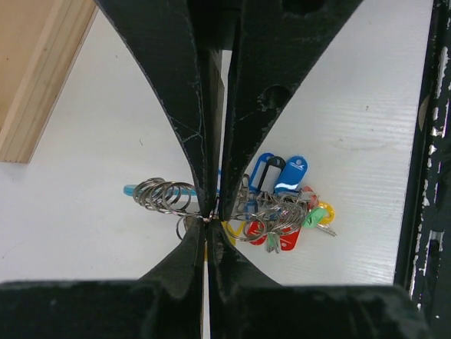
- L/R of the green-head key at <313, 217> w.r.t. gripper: Right
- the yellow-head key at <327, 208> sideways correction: Right: 12.4 cm
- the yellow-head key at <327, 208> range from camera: 30.8 cm
